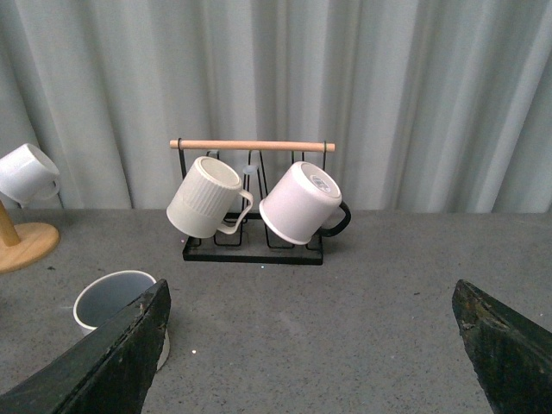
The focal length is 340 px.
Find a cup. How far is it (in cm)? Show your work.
Location: (210, 189)
Edges: (192, 237), (231, 169)
Apparent size = √((231 - 192)² + (237 - 169)²) = 78 px
True size ≈ 11.6 cm
Distance = focal length × true size / apparent size = 340 × 11.6 / 78 = 50.6 cm
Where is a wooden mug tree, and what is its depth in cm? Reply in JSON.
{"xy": [28, 241], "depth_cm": 58.5}
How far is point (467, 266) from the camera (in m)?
0.549
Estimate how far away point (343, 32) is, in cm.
56.2
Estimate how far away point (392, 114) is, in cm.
60.7
